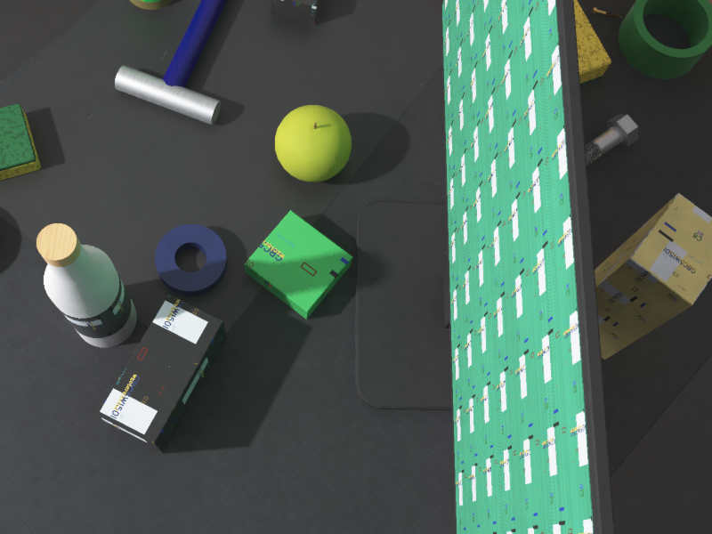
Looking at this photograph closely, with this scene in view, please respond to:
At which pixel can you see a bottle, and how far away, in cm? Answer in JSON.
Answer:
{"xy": [85, 287], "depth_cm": 77.5}

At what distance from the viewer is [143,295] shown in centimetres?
94.5

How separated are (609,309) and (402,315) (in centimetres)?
20.5

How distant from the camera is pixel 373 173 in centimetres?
101.0

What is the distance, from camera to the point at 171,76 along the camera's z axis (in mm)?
994

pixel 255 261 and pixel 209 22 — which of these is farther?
pixel 209 22

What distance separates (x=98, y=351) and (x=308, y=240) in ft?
0.771

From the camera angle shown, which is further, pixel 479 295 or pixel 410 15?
pixel 410 15

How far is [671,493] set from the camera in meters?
1.615

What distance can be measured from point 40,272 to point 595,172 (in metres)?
0.600

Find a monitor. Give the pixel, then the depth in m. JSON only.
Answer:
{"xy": [497, 281], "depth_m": 0.687}

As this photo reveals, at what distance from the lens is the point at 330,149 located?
37.01 inches

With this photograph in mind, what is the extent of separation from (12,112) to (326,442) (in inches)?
18.36

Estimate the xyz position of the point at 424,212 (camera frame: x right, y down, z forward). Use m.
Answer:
(0.073, -0.058, 0.990)

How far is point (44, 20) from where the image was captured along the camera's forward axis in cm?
178.6

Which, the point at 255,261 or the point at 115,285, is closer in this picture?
the point at 115,285

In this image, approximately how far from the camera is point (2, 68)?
68.78 inches

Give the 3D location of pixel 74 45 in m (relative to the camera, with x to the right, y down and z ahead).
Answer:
(-0.308, -0.242, 1.024)

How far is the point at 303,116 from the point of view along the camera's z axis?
0.944 meters
